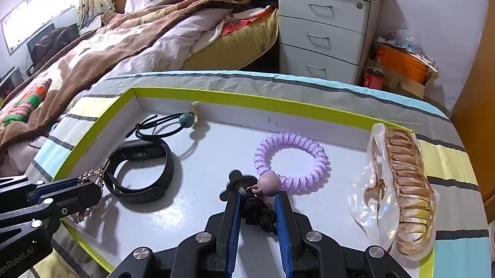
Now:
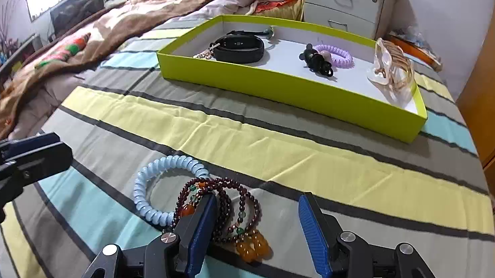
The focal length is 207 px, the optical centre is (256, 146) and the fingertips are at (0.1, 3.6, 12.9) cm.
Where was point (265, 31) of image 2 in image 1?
[181, 120]
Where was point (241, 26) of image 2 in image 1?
[160, 104]
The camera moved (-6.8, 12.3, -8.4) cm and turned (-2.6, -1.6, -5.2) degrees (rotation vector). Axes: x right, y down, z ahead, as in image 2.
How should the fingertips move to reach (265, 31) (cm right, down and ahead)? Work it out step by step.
In image 1: (181, 120)
Lens distortion: large, but it has little effect on this depth
Without the rotation = (181, 120) rotated by (2.6, 1.6, 5.2) degrees = (190, 104)
Disparity in x = 190 - 265 = -75 px
Pixels from centre = 190 - 256 = -66 px
Depth = (focal length × move right - pixels from centre × move ahead) / disparity = (207 × (-6.8) - (-66) × (-8.4)) / (-75) = (-1407.6 - 554.4) / (-75) = -1962 / (-75) = 26.2 cm
Right of the camera ≈ 1.3 cm
Down from the camera ≈ -16.5 cm
Offset = (right, down, depth) - fingertips = (1.3, -16.5, 26.2) - (0.1, 3.6, 12.9) = (1.2, -20.1, 13.3) cm
Would the fingertips close on that exact spot? no
